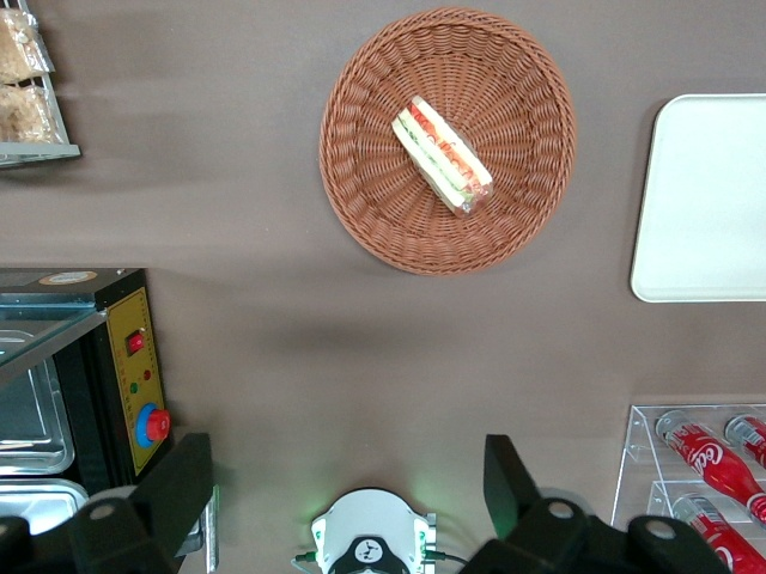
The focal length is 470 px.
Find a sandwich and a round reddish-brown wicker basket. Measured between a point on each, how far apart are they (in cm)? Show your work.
Sandwich: at (444, 156), depth ≈ 49.2 cm
Round reddish-brown wicker basket: at (360, 202), depth ≈ 57.6 cm
Gap in the image plane ≈ 9.9 cm
Depth gap = 57.6 - 49.2 = 8.4 cm
Distance = √(gap in the image plane² + depth gap²) = √(9.9² + 8.4²) = 13.0 cm
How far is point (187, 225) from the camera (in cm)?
60.9
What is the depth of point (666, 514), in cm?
73.3
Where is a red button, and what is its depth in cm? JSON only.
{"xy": [135, 342], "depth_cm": 59.8}
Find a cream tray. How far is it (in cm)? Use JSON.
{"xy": [705, 202], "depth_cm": 60.0}
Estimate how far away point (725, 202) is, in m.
0.600
